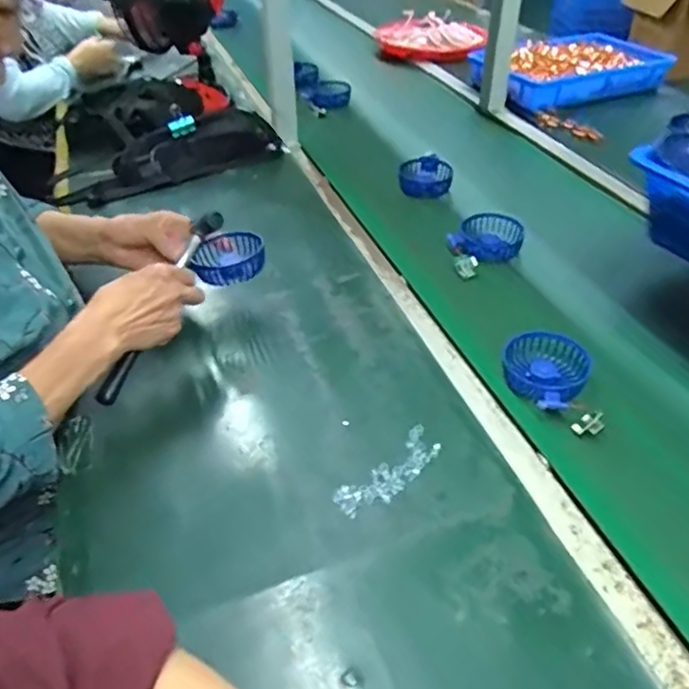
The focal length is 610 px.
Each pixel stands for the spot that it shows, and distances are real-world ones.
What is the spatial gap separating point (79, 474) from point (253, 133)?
71.8 cm

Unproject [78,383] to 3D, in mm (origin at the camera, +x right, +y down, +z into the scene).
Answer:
(-248, 37, 560)

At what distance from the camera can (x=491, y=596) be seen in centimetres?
48.6

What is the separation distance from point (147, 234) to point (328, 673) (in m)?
0.524

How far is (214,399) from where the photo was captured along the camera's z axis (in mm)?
682

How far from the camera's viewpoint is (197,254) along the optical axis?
71.8 cm

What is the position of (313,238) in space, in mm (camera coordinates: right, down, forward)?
(-44, -151, 874)

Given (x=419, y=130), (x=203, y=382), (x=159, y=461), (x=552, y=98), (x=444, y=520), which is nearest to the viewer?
(x=444, y=520)

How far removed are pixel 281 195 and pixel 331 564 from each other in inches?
25.34

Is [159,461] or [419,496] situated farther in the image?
[159,461]

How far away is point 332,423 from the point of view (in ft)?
2.053

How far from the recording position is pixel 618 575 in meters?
0.501

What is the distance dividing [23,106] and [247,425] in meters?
1.085

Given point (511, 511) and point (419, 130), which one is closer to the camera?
point (511, 511)

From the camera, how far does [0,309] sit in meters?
0.568

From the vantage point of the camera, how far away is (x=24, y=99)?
1303 mm

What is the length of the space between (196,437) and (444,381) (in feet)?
0.895

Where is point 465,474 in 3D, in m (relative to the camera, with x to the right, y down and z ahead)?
(0.113, 0.123, 0.571)

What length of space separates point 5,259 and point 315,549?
0.411 m

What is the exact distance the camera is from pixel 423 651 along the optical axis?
0.462 m

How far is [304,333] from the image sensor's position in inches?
28.56

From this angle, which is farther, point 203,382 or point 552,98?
point 552,98

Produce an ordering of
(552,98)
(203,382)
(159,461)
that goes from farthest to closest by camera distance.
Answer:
1. (552,98)
2. (203,382)
3. (159,461)
